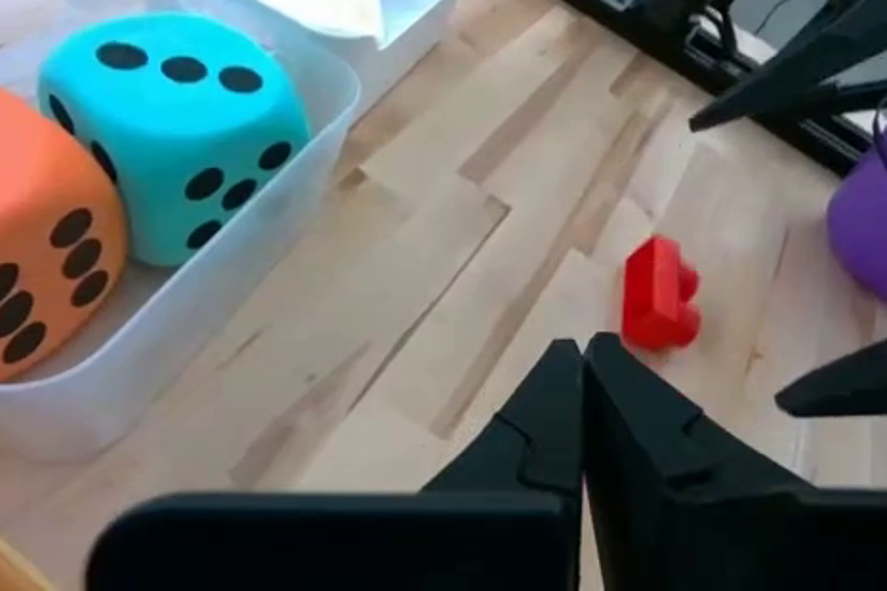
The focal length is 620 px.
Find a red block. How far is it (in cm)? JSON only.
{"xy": [659, 294], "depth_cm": 34.6}
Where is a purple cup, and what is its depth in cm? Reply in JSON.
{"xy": [884, 243], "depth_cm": 44.6}
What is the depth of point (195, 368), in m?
0.26
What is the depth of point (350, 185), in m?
0.35
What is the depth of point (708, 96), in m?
0.58
